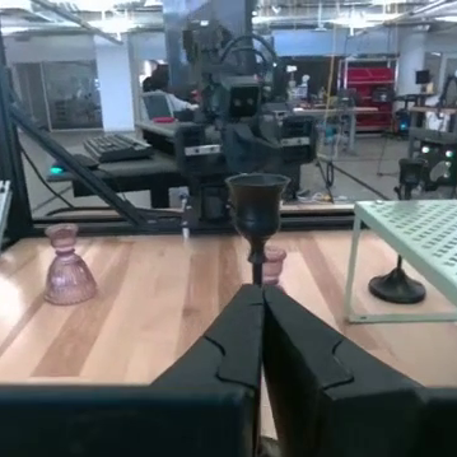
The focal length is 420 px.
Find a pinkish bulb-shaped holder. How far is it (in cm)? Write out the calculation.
Location: (70, 279)
Edge pixels: (70, 224), (70, 303)
Apparent size = 303 - 224 = 79 px
True size ≈ 9.9 cm
Depth = focal length × true size / apparent size = 420 × 9.9 / 79 = 52.6 cm
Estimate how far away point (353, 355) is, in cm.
6.8
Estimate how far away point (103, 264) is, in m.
0.639
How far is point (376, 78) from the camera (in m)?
4.506
